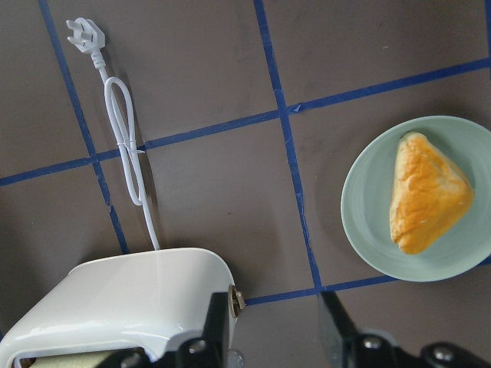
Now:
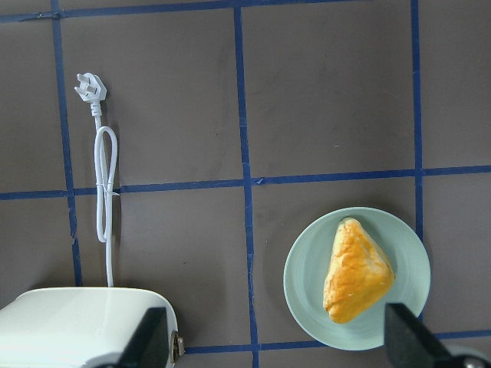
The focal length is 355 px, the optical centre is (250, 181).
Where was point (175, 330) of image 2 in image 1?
[232, 284]
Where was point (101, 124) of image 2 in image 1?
[107, 76]
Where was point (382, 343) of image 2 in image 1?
[464, 270]
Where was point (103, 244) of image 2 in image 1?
[140, 207]
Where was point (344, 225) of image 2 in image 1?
[406, 142]
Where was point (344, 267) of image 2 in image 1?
[412, 192]
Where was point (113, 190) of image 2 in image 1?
[137, 148]
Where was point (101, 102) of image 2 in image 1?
[102, 50]
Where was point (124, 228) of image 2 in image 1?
[158, 187]
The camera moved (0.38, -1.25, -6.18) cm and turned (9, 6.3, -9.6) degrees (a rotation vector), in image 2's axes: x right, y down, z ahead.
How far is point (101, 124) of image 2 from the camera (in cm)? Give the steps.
In image 1: (107, 76)
Lens distortion: small
Without the rotation = (107, 76) rotated by (-9, -6.3, 9.6) degrees = (82, 105)
Shift in x = 82 - 101 = -19 px
Pixels from centre = 82 - 250 = -168 px
Depth = (focal length * move right - pixels from centre * move ahead) / shift = (355 * 0.38 - (-168) * (-6.18)) / (-19) = (134.9 - 1038.24) / (-19) = -903.34 / (-19) = 47.5 cm
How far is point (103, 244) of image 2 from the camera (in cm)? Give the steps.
In image 1: (140, 207)
Lens distortion: small
Without the rotation = (140, 207) rotated by (-9, -6.3, 9.6) degrees = (85, 243)
Shift in x = 85 - 103 = -18 px
Pixels from centre = 85 - 250 = -165 px
Depth = (focal length * move right - pixels from centre * move ahead) / shift = (355 * 0.38 - (-165) * (-6.18)) / (-18) = (134.9 - 1019.7) / (-18) = -884.8 / (-18) = 49.2 cm
